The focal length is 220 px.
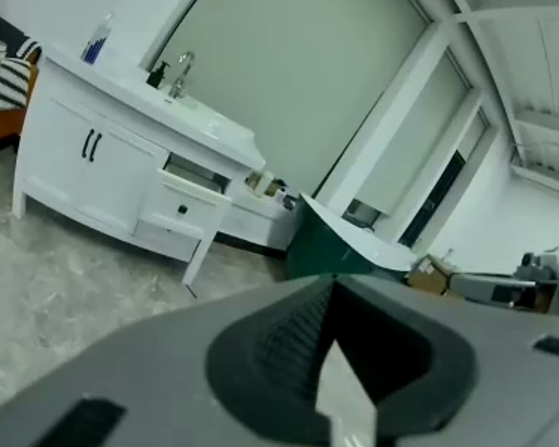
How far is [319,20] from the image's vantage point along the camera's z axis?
3.617ft

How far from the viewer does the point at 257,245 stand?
1805 mm

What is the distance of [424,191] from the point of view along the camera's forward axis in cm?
203.1

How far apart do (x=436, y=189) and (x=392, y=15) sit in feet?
6.993

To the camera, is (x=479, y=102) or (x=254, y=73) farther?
(x=479, y=102)

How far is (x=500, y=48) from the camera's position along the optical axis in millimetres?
1025

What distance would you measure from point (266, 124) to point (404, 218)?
1.739m

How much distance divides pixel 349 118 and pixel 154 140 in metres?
1.401

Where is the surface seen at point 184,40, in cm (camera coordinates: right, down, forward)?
(-64.1, -103.1, 106.4)

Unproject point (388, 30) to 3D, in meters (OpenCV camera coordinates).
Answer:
(0.797, -1.500, 1.192)

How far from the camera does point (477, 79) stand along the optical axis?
1426 millimetres

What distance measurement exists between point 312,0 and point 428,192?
83.22 inches

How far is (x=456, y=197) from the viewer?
2.351m

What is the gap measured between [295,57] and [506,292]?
1.607 metres

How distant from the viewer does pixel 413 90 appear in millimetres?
1377

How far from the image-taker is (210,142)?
2.750 feet

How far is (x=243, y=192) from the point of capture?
5.101ft

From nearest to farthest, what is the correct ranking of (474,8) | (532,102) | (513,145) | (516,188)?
(474,8)
(532,102)
(513,145)
(516,188)

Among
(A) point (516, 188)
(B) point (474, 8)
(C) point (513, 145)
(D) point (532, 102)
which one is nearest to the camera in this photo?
(B) point (474, 8)

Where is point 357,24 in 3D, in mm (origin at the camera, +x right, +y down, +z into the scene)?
(499, -1428, 1144)

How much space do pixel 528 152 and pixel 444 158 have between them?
7.326ft

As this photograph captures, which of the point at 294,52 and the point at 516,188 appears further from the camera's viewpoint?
the point at 516,188
